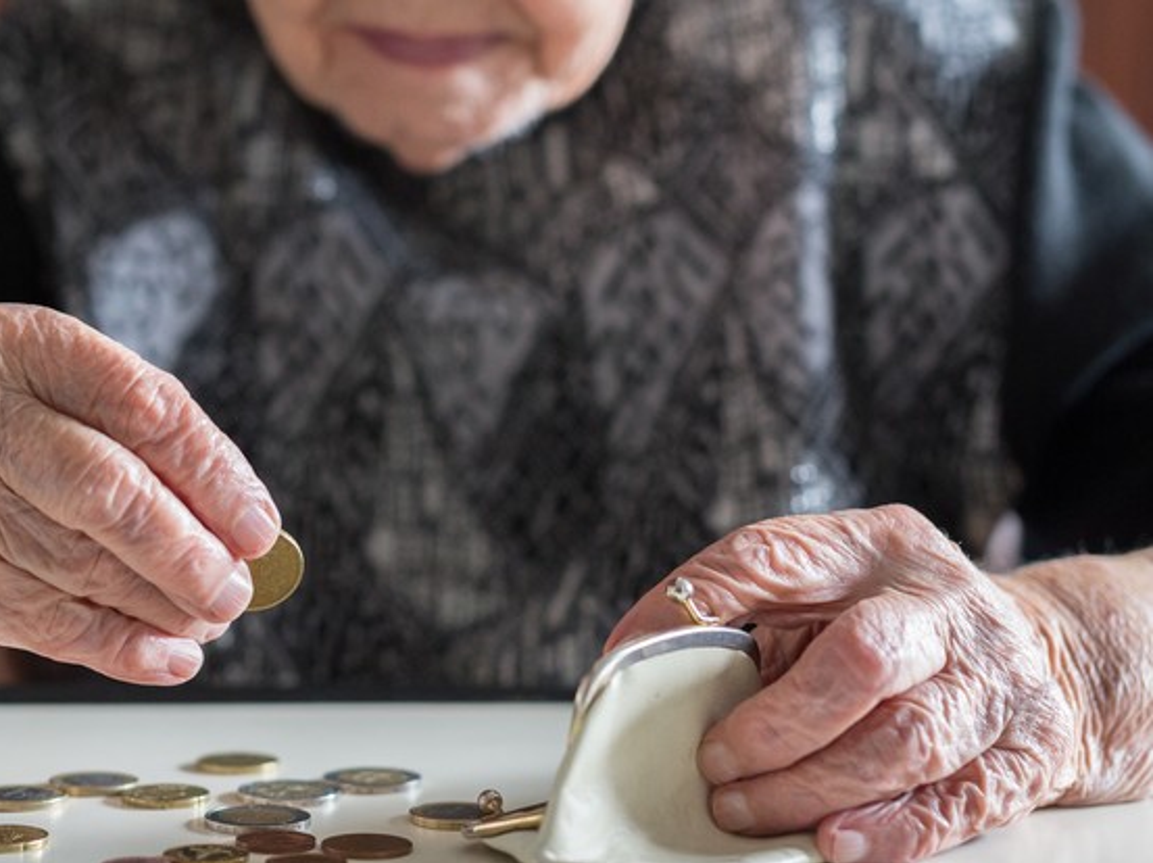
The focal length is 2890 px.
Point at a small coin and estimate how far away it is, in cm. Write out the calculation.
Location: (255, 818)
Opposite edges: (203, 820), (309, 818)
Apparent size = √((309 - 203)² + (820 - 818)²) = 106 px
True size ≈ 2.5 cm
Distance from the camera = focal length · true size / apparent size = 2890 · 2.5 / 106 = 68.2 cm
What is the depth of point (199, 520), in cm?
65.3
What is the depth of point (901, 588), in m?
0.664
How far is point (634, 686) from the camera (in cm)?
63.0
